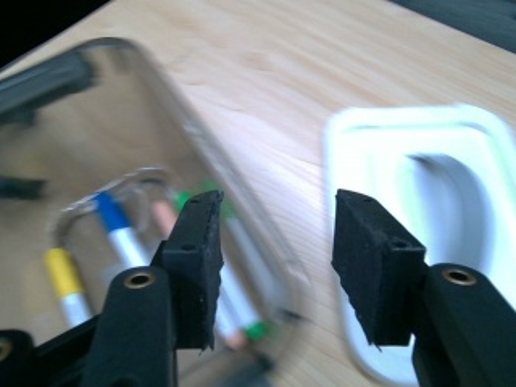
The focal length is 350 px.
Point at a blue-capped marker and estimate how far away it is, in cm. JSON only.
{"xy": [134, 255], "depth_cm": 27.7}
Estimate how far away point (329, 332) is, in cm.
25.9
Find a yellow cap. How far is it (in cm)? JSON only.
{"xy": [60, 268], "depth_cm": 27.6}
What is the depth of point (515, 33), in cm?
129.7
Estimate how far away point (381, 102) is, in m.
0.358
